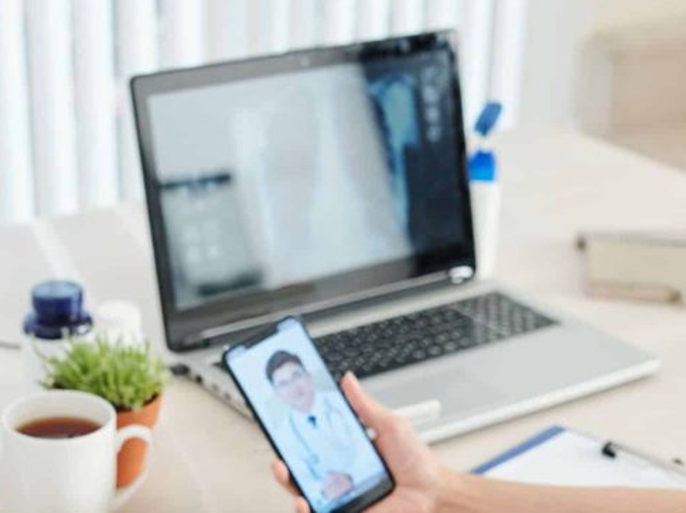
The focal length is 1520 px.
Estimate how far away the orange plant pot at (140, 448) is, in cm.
127.0
